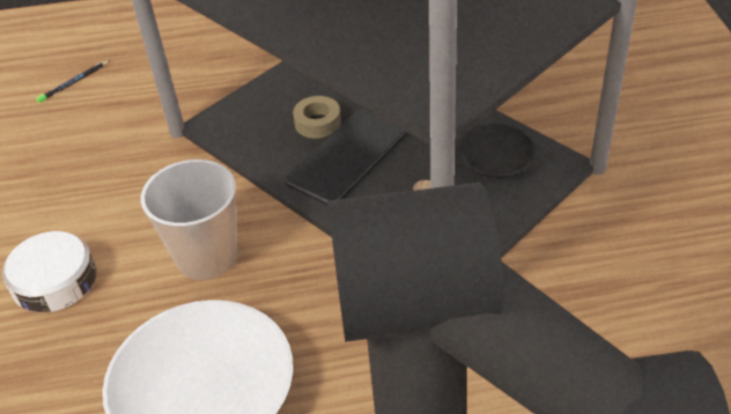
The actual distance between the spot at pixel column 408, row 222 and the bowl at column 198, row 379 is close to 44.3 centimetres.
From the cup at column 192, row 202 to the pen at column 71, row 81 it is 33.9 centimetres.
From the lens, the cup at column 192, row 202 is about 93.3 centimetres away.
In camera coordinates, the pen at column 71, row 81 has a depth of 116.0 centimetres.
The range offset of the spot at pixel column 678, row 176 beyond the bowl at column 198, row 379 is 15.4 centimetres.
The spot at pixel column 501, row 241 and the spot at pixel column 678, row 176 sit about 22.9 centimetres from each other.
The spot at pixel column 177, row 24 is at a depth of 124.9 centimetres.
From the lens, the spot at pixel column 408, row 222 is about 45.3 centimetres away.
